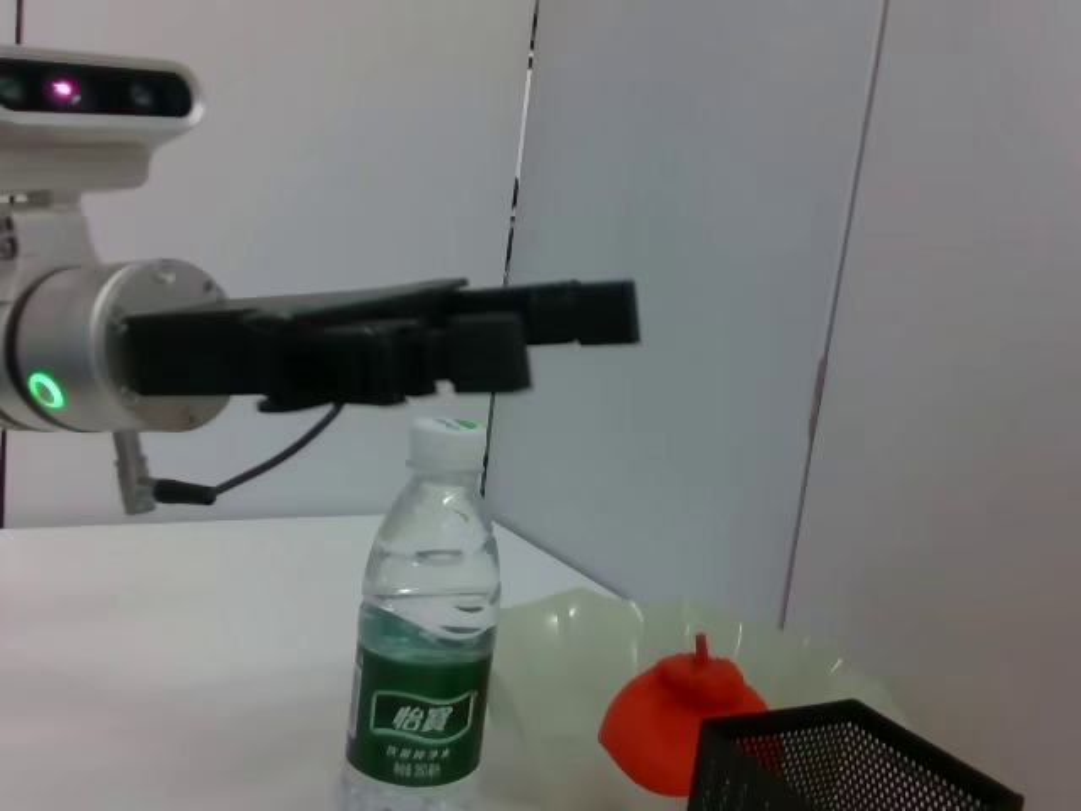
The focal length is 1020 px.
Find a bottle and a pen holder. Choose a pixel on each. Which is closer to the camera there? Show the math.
Bottle: at (423, 641), depth ≈ 42.0 cm
Pen holder: at (847, 761), depth ≈ 37.0 cm
Comparison: 37.0 < 42.0
Closer: pen holder
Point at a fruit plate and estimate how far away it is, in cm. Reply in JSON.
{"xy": [576, 624], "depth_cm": 59.2}
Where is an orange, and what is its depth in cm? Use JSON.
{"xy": [686, 720], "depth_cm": 47.0}
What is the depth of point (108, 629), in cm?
61.4
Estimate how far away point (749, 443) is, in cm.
67.0
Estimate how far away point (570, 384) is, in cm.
85.2
